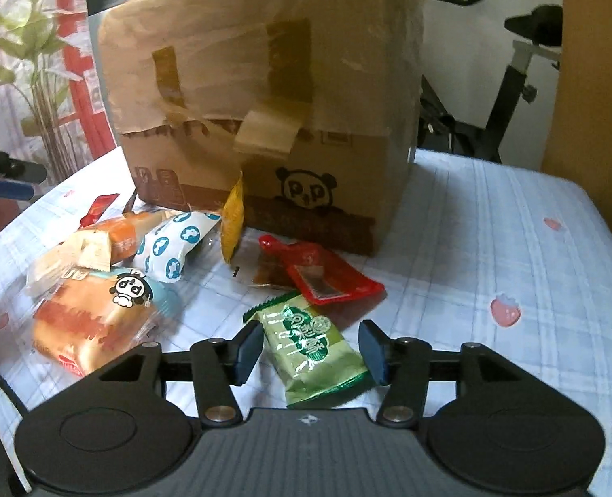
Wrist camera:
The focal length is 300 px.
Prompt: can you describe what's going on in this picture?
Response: a big taped cardboard box sits on a table with a light blue plaid cloth, and a few small snack-like packets are scattered in front of it. a dark gripper reaches in from the bottom, and part of what looks like an exercise bike is visible behind the table.

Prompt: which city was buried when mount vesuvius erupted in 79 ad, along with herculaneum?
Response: pompeii

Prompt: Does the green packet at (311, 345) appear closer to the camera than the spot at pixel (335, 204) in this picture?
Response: Yes

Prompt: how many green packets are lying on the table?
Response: there is one green packet on the table.

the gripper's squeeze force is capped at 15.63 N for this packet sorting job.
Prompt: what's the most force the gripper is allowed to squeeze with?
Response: the gripper can squeeze with at most 15.63 N.

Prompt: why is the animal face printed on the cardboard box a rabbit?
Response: it's not a rabbit, it's a panda.

